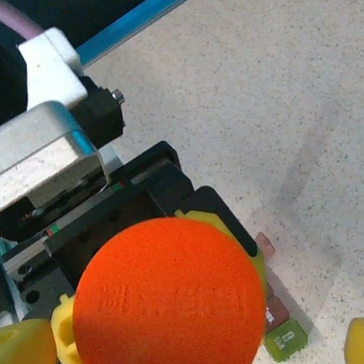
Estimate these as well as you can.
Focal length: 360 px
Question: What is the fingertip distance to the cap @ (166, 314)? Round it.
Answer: Around 1 cm, I'd say.

